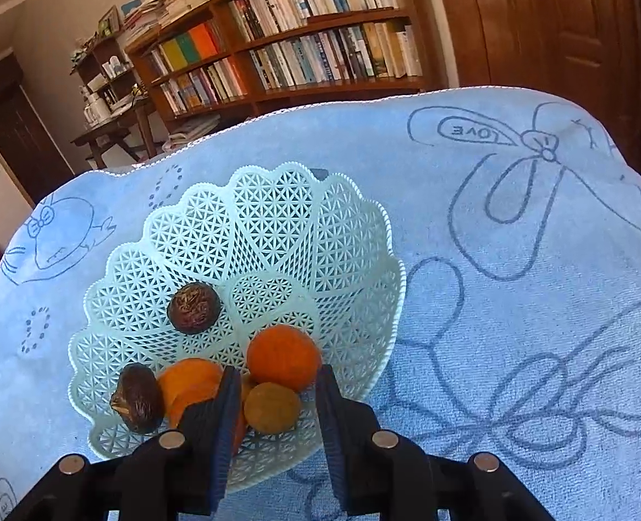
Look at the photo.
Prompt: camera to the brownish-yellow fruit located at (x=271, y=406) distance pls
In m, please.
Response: 0.142 m

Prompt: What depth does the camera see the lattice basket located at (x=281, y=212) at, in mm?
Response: 245 mm

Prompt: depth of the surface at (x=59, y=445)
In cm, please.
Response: 17.9 cm

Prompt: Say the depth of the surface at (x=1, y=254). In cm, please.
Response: 219.5 cm

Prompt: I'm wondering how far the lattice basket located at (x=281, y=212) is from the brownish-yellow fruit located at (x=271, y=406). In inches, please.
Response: 5.7 in

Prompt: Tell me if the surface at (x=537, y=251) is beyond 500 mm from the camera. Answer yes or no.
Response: No

